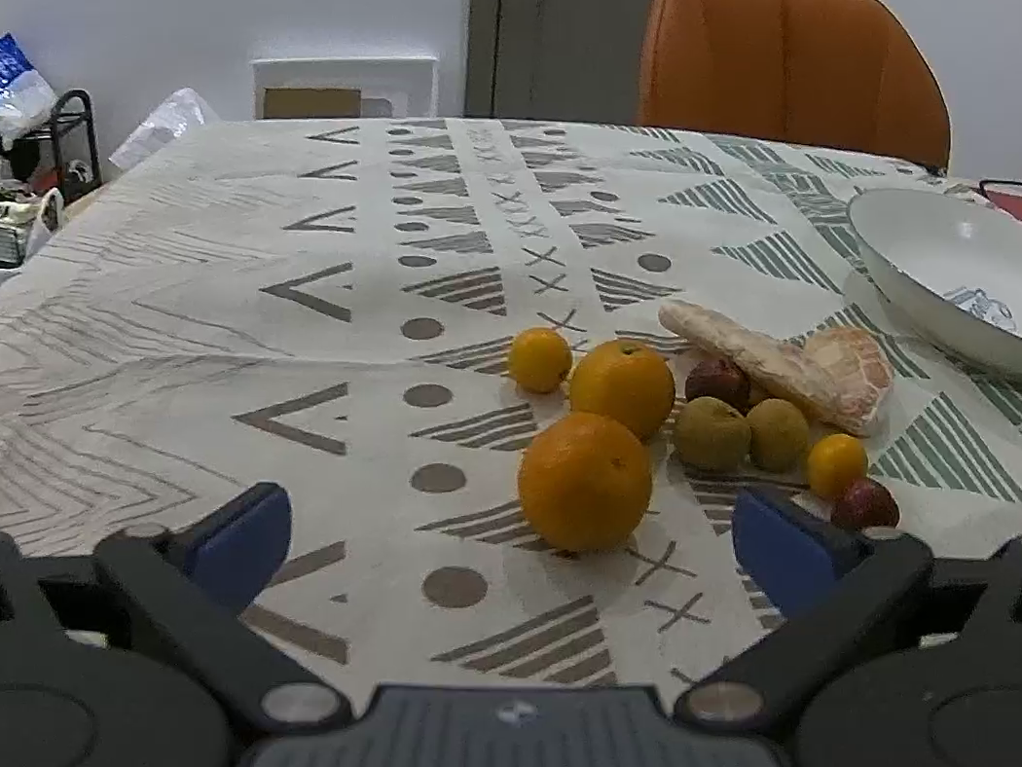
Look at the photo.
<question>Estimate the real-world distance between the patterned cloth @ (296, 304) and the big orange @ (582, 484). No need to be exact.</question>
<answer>~174 mm</answer>
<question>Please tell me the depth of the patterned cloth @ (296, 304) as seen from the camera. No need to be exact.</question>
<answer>Approximately 318 mm.</answer>
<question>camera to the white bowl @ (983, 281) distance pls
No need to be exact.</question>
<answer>Somewhere near 400 mm.</answer>
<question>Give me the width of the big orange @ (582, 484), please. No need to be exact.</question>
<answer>Somewhere near 40 mm.</answer>
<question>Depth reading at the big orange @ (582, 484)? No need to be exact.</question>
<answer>I'd say 201 mm.</answer>
